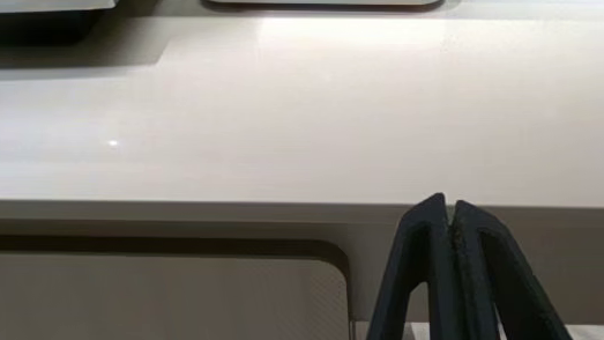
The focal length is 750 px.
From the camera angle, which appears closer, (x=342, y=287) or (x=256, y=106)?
(x=342, y=287)

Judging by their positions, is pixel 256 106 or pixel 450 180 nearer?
pixel 450 180

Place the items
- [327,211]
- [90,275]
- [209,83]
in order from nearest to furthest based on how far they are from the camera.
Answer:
[327,211] → [90,275] → [209,83]

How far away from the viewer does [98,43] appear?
22.12 inches

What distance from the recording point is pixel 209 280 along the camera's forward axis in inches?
17.09

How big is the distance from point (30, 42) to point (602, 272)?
16.58 inches

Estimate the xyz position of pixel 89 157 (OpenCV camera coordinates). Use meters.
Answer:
(-0.121, -0.006, 0.450)

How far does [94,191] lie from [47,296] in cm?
8.4

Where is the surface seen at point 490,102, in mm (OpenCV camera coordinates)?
(119, -43, 470)

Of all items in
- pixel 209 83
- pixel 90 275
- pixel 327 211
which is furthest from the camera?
pixel 209 83

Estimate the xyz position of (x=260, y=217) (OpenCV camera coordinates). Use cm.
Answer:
(-2.2, 2.6, 41.1)

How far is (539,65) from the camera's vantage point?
0.50 m

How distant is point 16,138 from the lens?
0.47 m

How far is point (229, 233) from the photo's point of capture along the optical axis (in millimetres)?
418

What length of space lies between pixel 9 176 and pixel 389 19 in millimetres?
284

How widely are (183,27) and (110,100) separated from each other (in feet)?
0.33

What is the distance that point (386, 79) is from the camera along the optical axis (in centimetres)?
49.8

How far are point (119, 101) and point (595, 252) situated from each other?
0.31 meters

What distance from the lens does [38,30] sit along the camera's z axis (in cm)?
56.8

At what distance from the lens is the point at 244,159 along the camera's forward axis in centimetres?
43.8

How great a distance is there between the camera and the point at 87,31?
1.882ft

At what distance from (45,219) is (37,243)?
0.02 meters

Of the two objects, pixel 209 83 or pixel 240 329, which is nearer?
pixel 240 329
